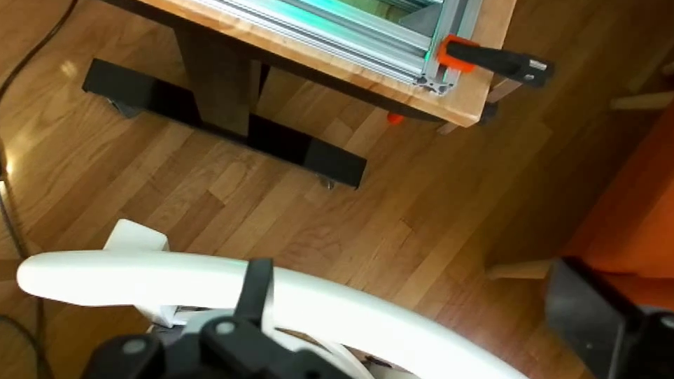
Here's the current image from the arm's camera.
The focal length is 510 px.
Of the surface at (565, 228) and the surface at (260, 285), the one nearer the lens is the surface at (260, 285).
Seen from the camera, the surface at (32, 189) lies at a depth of 113cm.
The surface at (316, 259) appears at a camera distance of 124cm.
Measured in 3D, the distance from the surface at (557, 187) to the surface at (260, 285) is 139cm.
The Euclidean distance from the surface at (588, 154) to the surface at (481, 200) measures 33cm.
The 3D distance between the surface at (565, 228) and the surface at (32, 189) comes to 132cm.
